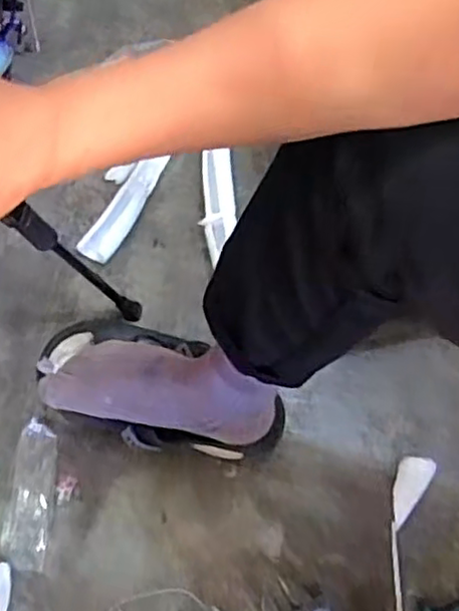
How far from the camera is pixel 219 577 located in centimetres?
74.4

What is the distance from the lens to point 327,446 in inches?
32.37

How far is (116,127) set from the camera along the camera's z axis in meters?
0.291

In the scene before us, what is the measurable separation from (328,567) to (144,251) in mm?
398

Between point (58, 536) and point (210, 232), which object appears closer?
point (58, 536)

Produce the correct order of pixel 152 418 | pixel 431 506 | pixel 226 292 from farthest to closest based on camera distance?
pixel 431 506, pixel 152 418, pixel 226 292

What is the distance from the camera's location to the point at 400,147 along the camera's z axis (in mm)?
349

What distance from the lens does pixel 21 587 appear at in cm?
71.7

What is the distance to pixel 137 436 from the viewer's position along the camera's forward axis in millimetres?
731

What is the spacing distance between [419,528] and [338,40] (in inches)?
24.66

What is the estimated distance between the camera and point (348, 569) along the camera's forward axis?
0.765 meters

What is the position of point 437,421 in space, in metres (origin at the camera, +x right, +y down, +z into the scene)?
(0.229, 0.119, 0.839)

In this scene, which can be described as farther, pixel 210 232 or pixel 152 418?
pixel 210 232

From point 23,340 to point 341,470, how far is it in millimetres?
392

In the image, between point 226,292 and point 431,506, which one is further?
point 431,506

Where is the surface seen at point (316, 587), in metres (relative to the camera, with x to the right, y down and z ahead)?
(0.079, 0.265, 0.752)

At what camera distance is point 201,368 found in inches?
27.25

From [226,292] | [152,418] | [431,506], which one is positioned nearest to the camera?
[226,292]

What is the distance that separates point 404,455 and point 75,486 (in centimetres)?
36.3

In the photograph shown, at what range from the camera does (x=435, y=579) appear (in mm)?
771

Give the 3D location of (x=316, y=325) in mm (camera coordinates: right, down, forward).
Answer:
(59, 9, 497)

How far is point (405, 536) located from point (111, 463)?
0.313 meters

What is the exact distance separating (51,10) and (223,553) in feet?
2.834
